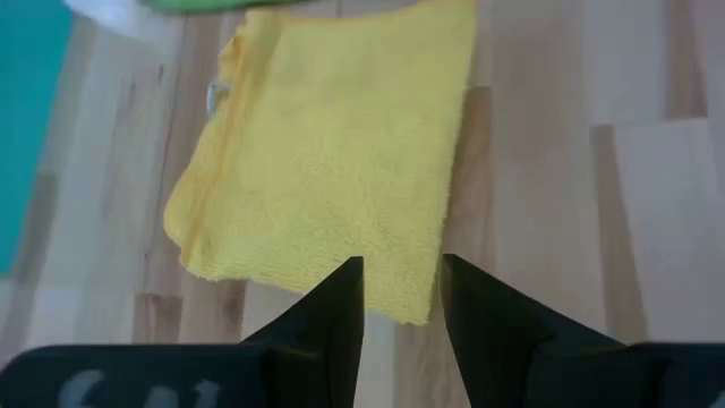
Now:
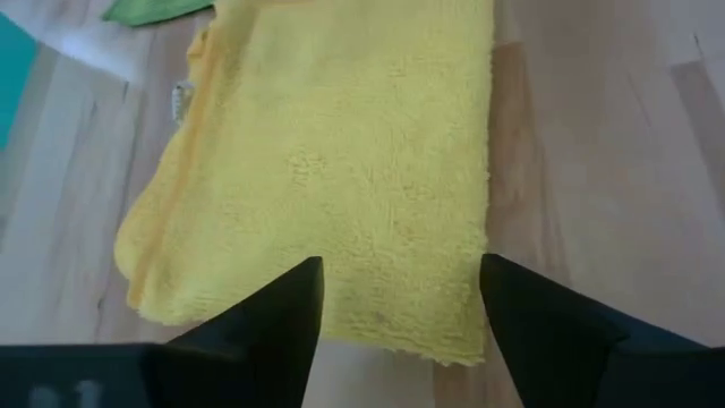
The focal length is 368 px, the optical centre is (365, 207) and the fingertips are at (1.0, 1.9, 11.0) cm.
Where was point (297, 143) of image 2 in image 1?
[309, 150]
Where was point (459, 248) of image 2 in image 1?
[421, 247]
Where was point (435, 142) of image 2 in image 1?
[412, 166]
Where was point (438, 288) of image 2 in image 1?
[403, 274]
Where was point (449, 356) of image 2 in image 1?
[404, 318]
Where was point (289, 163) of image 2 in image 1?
[303, 166]
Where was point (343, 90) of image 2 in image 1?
[349, 110]
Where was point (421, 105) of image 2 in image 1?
[405, 135]
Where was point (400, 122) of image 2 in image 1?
[388, 147]
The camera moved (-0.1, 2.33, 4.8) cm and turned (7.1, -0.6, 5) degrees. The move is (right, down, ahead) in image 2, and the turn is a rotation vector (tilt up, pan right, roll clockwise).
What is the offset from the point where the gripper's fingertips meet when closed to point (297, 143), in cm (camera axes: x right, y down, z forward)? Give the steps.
Match in image 1: (309, 150)
Lens distortion: small
With the camera's turn undone = (309, 150) rotated by (-7.1, 0.6, -5) degrees = (311, 201)
Disparity in y = 201 - 143 = 58 px
Pixels from centre = 201 - 207 = -6 px
Depth = (focal length * move down - pixels from centre * move ahead) / disparity = (368 * 2.33 - (-6) * 4.8) / 58 = (857.44 - (-28.8)) / 58 = 886.24 / 58 = 15.3 cm
Right of the camera = (x - centre x) * depth / focal length = (297 - 365) * 15.3 / 368 = -2.8 cm
Down from the camera = (y - centre y) * depth / focal length = (143 - 207) * 15.3 / 368 = -2.7 cm
From the fingertips = (right, down, depth) - fingertips = (-2.8, -2.7, 15.3) - (1.0, 1.9, 11.0) = (-3.8, -4.6, 4.3) cm
Would the fingertips close on that exact spot? no
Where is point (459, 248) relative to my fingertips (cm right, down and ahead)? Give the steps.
Match in image 1: (421, 247)
Lens distortion: small
With the camera's turn undone = (421, 247) rotated by (-7.1, 0.6, -5) degrees = (432, 289)
Disparity in y = 289 - 248 = 41 px
Pixels from centre = 289 - 207 = 82 px
Depth = (focal length * move down - pixels from centre * move ahead) / disparity = (368 * 2.33 - 82 * 4.8) / 41 = (857.44 - 393.6) / 41 = 463.84 / 41 = 11.3 cm
Right of the camera = (x - centre x) * depth / focal length = (459 - 365) * 11.3 / 368 = 2.9 cm
Down from the camera = (y - centre y) * depth / focal length = (248 - 207) * 11.3 / 368 = 1.3 cm
From the fingertips = (right, down, depth) - fingertips = (2.9, 1.3, 11.3) - (1.0, 1.9, 11.0) = (1.9, -0.6, 0.3) cm
Would the fingertips close on that exact spot? maybe
